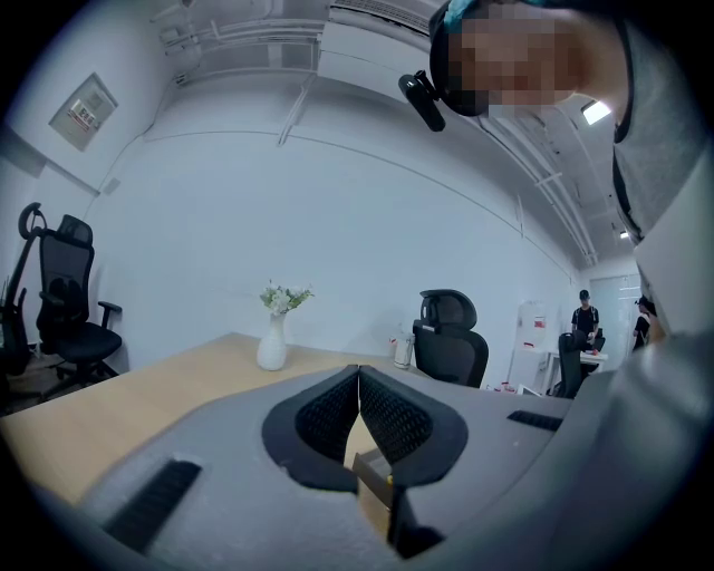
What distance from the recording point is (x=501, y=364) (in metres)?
1.224

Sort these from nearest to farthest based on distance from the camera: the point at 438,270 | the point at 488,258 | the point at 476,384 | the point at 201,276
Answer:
the point at 476,384 < the point at 201,276 < the point at 438,270 < the point at 488,258

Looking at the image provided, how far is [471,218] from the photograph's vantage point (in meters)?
1.281

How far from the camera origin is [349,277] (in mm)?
983

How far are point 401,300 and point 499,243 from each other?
1267 millimetres

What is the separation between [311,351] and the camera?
826 millimetres

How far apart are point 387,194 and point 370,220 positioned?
25.8 cm

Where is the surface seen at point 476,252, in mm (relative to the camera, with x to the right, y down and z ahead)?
(1028, -252, 1249)

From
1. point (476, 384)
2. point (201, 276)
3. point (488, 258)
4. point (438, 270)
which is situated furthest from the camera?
point (488, 258)

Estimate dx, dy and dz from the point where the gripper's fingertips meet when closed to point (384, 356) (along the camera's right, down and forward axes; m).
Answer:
(0.163, 0.400, 0.861)

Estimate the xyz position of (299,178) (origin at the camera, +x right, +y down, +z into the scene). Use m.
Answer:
(-0.372, -0.678, 0.976)

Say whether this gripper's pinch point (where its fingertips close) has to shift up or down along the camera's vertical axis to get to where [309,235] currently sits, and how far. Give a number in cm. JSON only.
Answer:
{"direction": "up", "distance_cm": 32.7}

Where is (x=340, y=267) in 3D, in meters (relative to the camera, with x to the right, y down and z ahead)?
(-0.091, -0.088, 0.978)

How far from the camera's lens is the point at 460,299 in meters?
0.610

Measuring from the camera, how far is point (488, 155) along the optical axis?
1.540 meters

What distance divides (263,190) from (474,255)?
5.424 feet

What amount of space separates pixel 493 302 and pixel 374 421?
1.679 m

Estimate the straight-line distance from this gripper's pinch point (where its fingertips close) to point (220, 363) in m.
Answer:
0.612

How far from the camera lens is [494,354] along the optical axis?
1.207 metres

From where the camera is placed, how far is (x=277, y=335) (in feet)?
1.777

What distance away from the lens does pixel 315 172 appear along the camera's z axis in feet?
3.296

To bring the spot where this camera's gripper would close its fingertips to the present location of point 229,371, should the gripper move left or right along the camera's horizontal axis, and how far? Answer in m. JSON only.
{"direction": "left", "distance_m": 0.402}

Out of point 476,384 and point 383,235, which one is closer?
point 476,384

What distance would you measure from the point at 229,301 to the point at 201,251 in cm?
36.8

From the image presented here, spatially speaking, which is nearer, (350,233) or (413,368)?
(413,368)

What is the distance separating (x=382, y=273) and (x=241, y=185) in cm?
108.4
